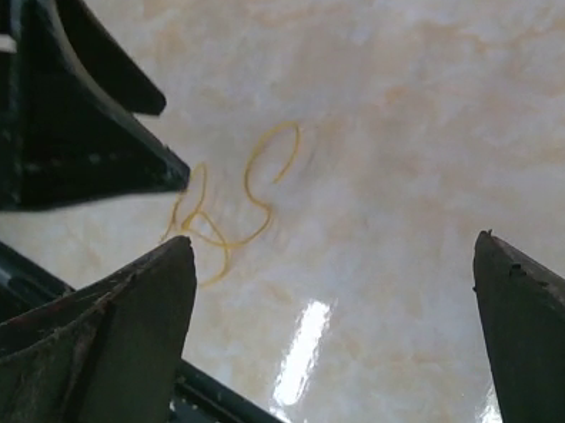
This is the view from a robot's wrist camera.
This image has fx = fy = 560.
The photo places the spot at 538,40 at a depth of 30.1 centimeters.
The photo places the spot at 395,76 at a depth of 34.8 centimeters.
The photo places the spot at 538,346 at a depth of 9.7 centimeters.
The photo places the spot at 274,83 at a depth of 40.1 centimeters.
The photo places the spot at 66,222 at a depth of 48.7 centimeters.
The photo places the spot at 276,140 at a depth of 38.8 centimeters.
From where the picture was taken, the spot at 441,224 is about 31.0 centimeters away.
